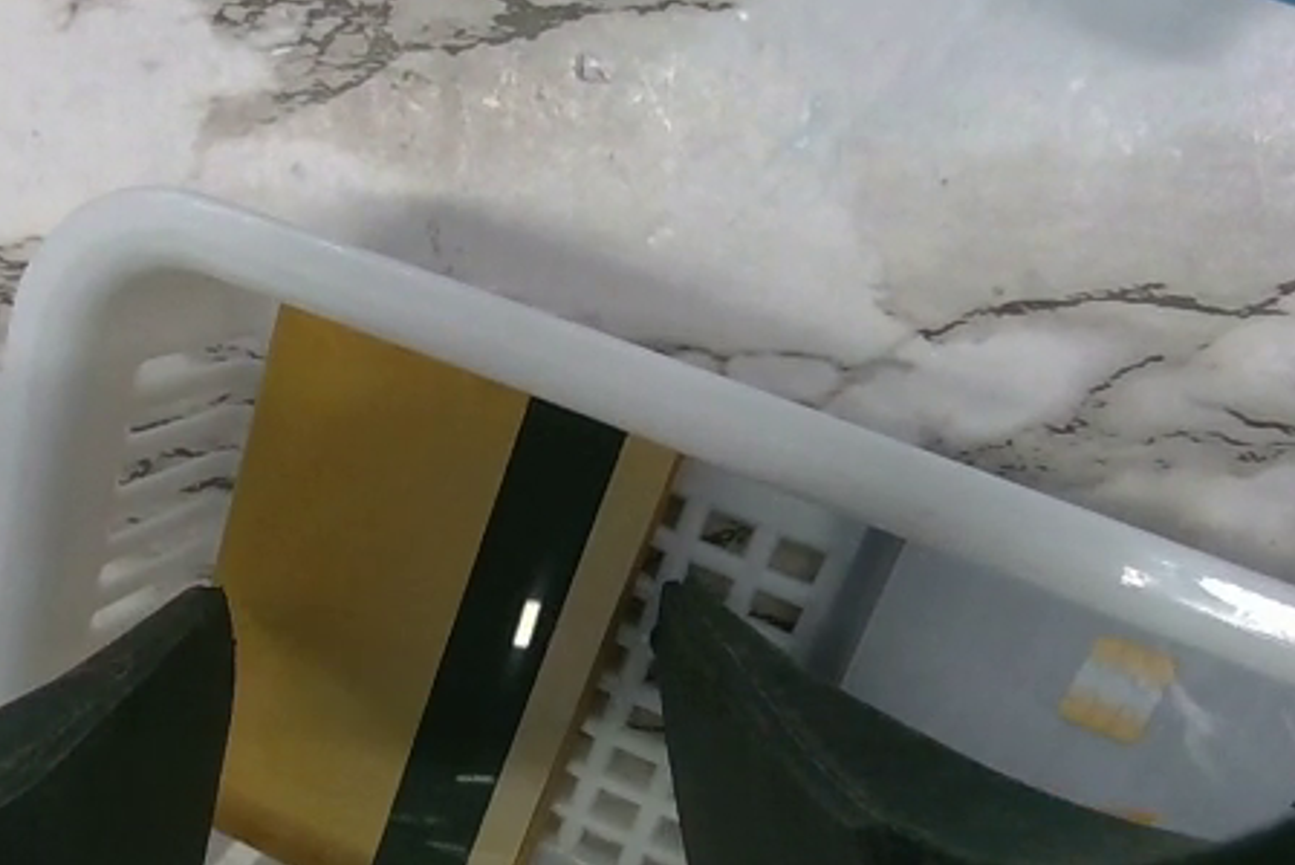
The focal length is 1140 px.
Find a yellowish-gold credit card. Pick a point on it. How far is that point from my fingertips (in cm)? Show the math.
Where the fingertips would meet: at (441, 616), depth ~ 14.9 cm
Yellowish-gold credit card: at (380, 606), depth ~ 15.3 cm
Ahead = object depth - fingertip depth = 15.3 - 14.9 = 0.4 cm
Right of the fingertips ~ -0.8 cm
Down from the fingertips ~ -0.1 cm
Total distance = sqrt(ahead**2 + right**2 + down**2) = sqrt(0.4**2 + (-0.8)**2 + (-0.1)**2) = 0.9 cm
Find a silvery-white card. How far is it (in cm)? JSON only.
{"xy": [1088, 663], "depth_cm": 12.5}
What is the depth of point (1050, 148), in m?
0.128
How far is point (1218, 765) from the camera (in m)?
0.124
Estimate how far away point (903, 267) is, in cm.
13.6
